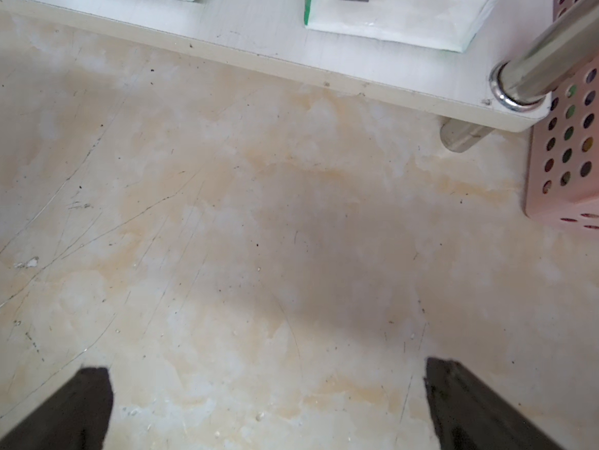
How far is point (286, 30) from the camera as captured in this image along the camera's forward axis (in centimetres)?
19.6

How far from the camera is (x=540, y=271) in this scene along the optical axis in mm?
256

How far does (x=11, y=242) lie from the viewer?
0.720 feet

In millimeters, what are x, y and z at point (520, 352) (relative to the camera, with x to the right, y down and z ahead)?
(139, 75, 244)

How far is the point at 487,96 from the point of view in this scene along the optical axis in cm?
20.2

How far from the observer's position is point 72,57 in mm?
249

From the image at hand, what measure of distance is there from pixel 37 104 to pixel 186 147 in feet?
0.395

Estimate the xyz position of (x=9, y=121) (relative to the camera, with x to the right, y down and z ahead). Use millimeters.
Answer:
(-219, -73, 234)

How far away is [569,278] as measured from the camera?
10.14 inches

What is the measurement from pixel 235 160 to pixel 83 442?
18.9cm

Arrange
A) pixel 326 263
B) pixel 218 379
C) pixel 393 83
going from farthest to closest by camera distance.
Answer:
pixel 326 263 → pixel 218 379 → pixel 393 83

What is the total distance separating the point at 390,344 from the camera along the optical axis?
0.774 feet

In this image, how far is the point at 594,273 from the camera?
0.260 m

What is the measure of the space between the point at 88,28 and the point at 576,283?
35.8 centimetres

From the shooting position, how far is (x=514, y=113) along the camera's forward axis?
0.203 metres

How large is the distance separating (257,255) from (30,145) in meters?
0.185

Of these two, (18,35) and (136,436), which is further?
(18,35)

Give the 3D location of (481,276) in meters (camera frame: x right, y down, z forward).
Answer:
(0.121, 0.031, 0.251)

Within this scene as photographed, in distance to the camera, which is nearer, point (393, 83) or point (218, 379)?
point (393, 83)

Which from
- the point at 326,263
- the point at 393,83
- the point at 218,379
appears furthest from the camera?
the point at 326,263

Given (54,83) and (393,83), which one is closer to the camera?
(393,83)

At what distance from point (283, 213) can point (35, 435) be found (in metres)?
0.188

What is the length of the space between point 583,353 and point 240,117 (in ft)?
0.894
